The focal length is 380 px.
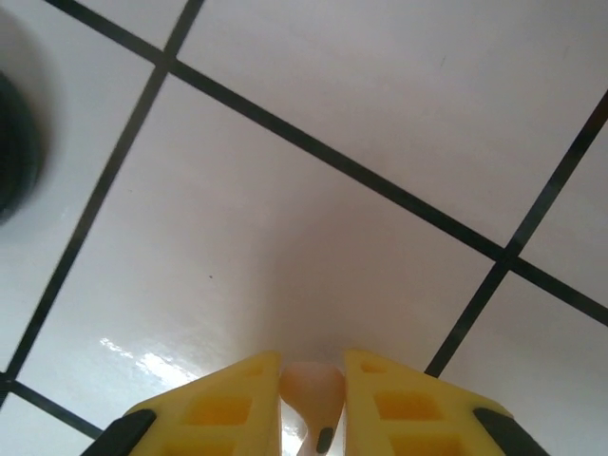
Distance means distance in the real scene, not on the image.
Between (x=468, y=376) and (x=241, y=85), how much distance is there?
0.312 feet

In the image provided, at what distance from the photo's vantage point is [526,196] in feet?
0.303

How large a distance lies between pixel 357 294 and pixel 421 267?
1.8 cm

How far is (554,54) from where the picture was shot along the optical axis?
88 mm

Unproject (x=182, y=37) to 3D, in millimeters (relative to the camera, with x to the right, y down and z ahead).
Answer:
(-30, -49, 93)

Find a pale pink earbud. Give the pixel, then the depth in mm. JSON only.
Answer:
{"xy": [312, 399], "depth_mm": 88}

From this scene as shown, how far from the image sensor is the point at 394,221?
0.095m

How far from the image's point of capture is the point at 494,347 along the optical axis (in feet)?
0.317

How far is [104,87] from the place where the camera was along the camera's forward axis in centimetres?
9.6

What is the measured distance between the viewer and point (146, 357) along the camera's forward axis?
0.103 meters

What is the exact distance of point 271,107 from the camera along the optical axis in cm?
9.4

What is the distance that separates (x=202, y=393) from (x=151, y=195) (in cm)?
5.3

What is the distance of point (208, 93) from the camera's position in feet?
0.310

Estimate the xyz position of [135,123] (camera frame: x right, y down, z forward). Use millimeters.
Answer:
(-43, -28, 96)

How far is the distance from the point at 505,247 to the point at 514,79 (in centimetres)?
4.1
